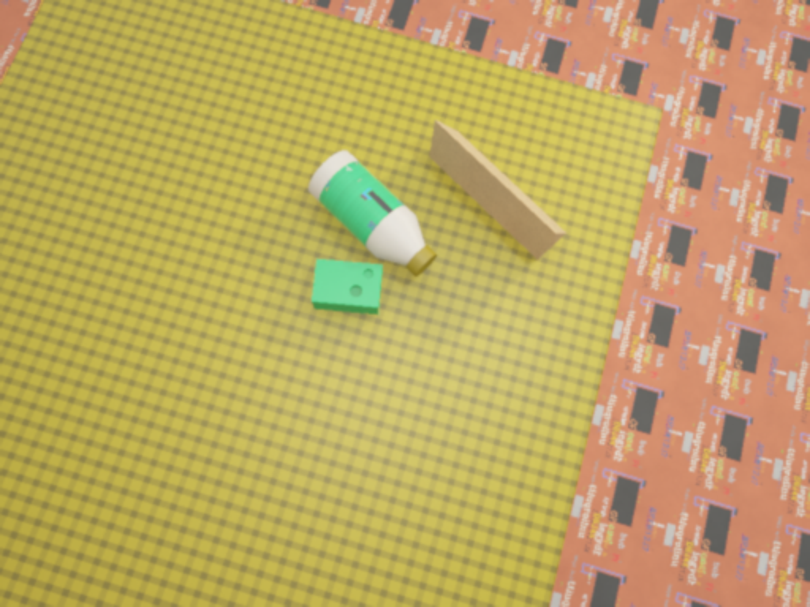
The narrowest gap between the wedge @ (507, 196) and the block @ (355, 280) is 4.9 in.
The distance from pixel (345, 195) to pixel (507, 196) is 6.0 in.
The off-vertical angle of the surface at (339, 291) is 90 degrees.
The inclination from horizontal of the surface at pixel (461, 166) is 90 degrees.
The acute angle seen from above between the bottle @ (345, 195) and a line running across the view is 45 degrees.
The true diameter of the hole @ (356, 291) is 0.5 in.
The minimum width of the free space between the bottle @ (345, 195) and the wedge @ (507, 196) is 2.6 in.
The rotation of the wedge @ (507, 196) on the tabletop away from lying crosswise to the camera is 46 degrees.
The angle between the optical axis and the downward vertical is 15 degrees.
